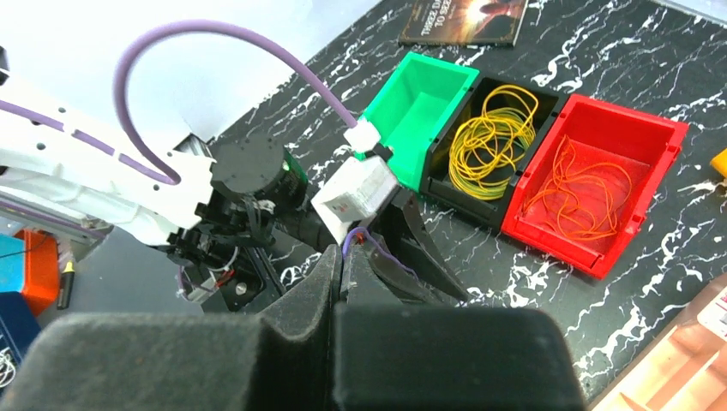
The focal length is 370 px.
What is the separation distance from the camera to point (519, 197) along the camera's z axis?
1.384 feet

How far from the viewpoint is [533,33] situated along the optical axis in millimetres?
600

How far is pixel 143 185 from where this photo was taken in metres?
0.335

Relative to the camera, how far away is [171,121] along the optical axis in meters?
0.750

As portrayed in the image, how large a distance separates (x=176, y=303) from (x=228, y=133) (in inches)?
13.73

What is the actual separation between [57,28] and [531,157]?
2.303 feet

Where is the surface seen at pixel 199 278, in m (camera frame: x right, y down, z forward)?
(-0.270, 0.114, 0.607)

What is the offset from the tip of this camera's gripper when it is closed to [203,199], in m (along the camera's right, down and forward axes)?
(-0.144, -0.027, 0.202)

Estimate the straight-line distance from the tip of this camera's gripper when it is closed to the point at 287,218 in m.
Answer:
0.202

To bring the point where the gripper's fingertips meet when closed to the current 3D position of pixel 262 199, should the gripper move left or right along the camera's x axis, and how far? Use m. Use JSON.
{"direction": "left", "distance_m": 0.073}

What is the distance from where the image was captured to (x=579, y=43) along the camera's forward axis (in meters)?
0.563

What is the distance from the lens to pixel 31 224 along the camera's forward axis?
684mm

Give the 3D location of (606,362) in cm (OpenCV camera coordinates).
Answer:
(25.6, 16.2, 38.8)

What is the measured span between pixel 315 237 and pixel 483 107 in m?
0.326

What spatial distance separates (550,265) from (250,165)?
36.5 cm

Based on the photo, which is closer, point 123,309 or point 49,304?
point 123,309

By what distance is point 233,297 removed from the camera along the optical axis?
1.909 feet

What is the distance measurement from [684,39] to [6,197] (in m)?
1.085

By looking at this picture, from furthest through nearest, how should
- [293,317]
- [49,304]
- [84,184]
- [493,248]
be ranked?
1. [49,304]
2. [493,248]
3. [84,184]
4. [293,317]

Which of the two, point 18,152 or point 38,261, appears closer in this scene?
point 18,152

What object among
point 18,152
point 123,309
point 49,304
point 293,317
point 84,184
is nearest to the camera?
point 293,317

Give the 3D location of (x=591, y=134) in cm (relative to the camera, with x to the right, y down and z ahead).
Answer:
(28.8, -9.5, 46.6)

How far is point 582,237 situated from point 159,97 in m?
0.745

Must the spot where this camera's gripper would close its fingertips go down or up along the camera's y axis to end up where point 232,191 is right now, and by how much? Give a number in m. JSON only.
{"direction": "up", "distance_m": 0.032}

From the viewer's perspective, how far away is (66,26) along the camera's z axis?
559mm

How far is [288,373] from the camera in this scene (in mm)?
47

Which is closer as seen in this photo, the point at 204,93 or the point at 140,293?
the point at 140,293
